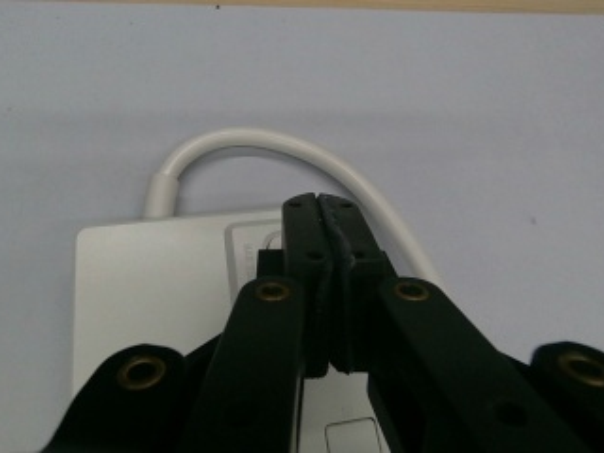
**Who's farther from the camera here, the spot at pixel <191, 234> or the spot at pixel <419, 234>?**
the spot at pixel <419, 234>

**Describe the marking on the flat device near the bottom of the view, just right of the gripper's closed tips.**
A rounded square outline

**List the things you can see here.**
A black gripper, a flat white device with a curved white cable, a pale surface and a light wooden edge.

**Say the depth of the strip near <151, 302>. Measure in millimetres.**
111 mm

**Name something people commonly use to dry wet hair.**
A towel

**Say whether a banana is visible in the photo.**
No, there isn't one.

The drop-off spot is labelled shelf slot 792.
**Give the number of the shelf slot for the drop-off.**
792

